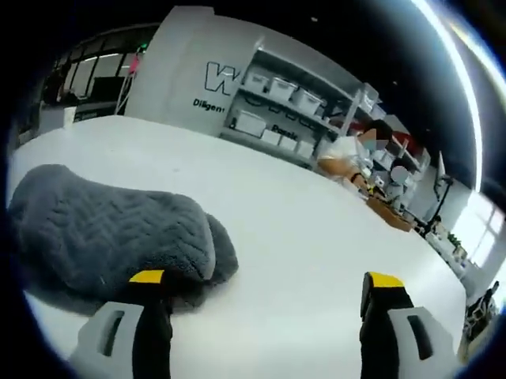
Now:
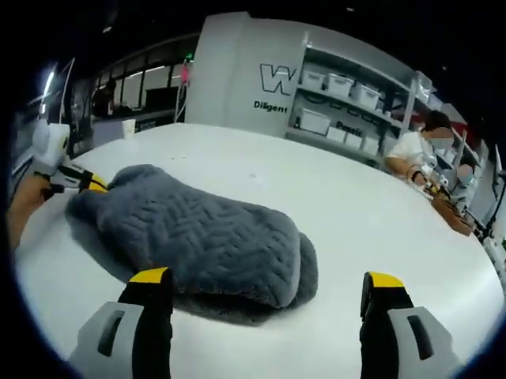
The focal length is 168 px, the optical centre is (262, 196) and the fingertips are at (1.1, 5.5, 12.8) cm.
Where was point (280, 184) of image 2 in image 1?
[201, 179]
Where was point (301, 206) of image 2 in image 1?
[221, 201]
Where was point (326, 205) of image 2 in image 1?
[249, 201]
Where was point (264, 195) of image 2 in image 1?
[183, 189]
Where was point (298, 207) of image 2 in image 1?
[217, 201]
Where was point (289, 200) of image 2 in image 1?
[209, 194]
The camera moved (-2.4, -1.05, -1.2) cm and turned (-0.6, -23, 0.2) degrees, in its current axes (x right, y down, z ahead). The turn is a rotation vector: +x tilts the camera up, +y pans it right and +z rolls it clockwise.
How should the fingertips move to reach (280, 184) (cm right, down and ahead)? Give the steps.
Same point in image 1: (201, 179)
Lens distortion: small
Without the rotation = (201, 179) rotated by (0.6, 23, -0.2) degrees = (271, 178)
Shift in x = 271 − 280 = -9 px, too small to triangulate
Depth ≈ 38.1 cm
Right of the camera = (x − centre x) × depth / focal length = (280 − 262) × 38.1 / 168 = 4.1 cm
Down from the camera = (y − centre y) × depth / focal length = (184 − 196) × 38.1 / 168 = -2.7 cm
Offset = (right, down, depth) − fingertips = (4.1, -2.7, 38.1) − (1.1, 5.5, 12.8) = (3.0, -8.2, 25.3) cm
Between the fingers? no
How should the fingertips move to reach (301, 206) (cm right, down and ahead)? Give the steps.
Same point in image 1: (221, 201)
Lens distortion: small
Without the rotation = (221, 201) rotated by (0.6, 23, -0.2) degrees = (289, 199)
Shift in x = 289 − 301 = -12 px
Pixels from centre = 289 − 262 = 27 px
Depth = (focal length × move right − pixels from centre × move ahead) / shift = (168 × (-2.4) − 27 × (-1.2)) / (-12) = (-403.2 − (-32.4)) / (-12) = -370.8 / (-12) = 30.9 cm
Right of the camera ≈ 7.4 cm
Down from the camera ≈ 1.8 cm
Offset = (right, down, depth) − fingertips = (7.4, 1.8, 30.9) − (1.1, 5.5, 12.8) = (6.3, -3.7, 18.1) cm
Between the fingers? no
